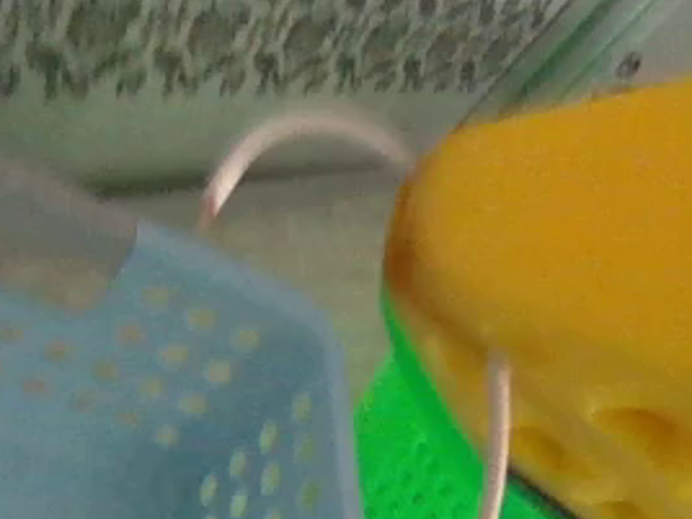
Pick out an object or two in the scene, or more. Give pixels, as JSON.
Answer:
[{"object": "pale wire", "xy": [489, 497]}]

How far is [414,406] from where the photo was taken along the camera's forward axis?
1.015 ft

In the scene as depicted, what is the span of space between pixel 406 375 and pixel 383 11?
0.715ft

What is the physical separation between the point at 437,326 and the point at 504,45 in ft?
1.70

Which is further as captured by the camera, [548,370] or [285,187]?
[285,187]

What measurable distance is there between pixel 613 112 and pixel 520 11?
503mm

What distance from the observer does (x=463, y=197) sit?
0.09 m

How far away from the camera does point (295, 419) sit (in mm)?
276

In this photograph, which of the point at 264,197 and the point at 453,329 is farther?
the point at 264,197

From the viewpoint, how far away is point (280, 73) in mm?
462

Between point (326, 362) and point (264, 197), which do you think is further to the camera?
point (264, 197)

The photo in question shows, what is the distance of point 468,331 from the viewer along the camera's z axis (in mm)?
95

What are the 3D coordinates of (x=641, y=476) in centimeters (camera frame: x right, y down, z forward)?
(2.8, 2.1, 9.7)

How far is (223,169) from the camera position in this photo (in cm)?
46.4

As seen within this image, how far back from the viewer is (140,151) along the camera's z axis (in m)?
0.43

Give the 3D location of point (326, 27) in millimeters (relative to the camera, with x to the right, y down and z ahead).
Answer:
(-9, -99, 457)

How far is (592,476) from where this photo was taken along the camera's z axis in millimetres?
105

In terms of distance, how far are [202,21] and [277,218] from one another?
0.11 metres
